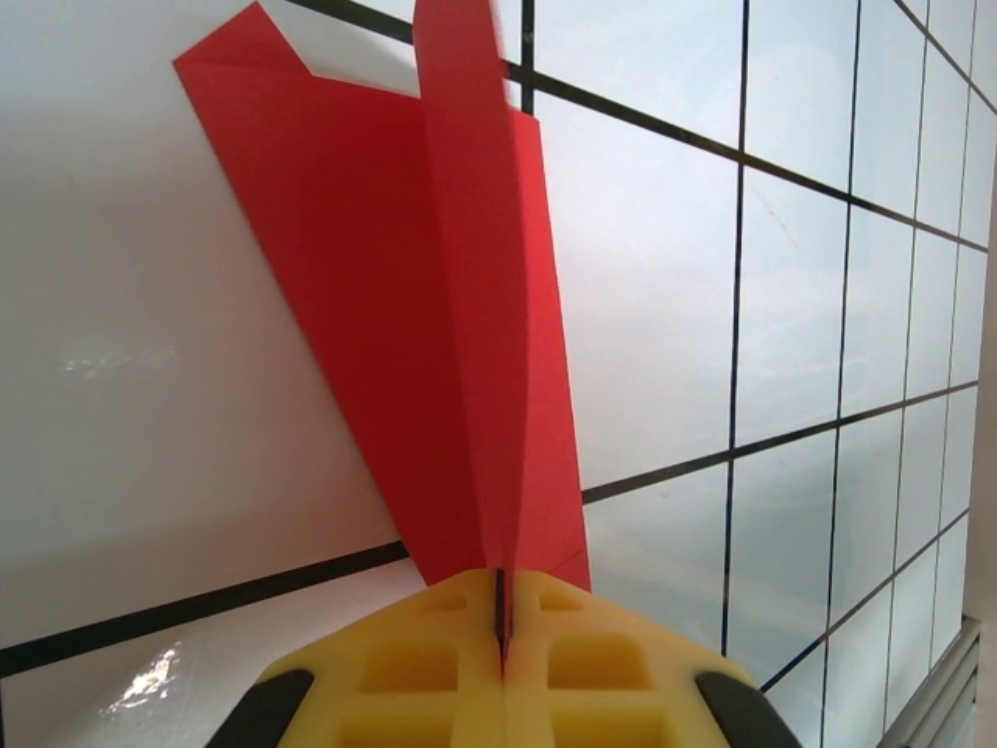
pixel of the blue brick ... blue brick not found
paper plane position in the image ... (421,296)
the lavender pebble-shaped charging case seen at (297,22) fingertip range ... lavender pebble-shaped charging case not found
